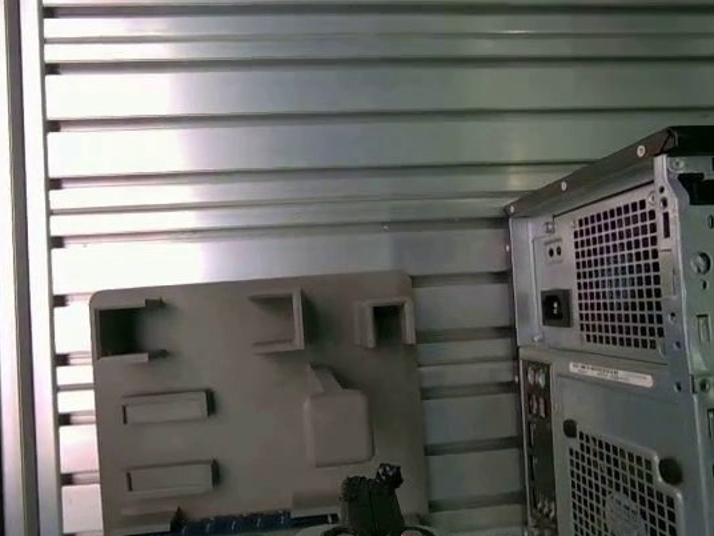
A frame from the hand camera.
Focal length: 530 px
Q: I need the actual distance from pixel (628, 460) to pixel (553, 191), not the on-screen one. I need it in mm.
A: Approx. 152 mm.
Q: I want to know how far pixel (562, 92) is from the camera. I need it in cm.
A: Approx. 40.5 cm.
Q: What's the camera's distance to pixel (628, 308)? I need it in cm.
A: Approx. 27.8 cm.
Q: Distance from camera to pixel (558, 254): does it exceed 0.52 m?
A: No.
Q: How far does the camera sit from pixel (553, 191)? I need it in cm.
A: Approx. 31.7 cm.
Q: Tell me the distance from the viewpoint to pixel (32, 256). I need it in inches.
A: Approx. 13.6 in.
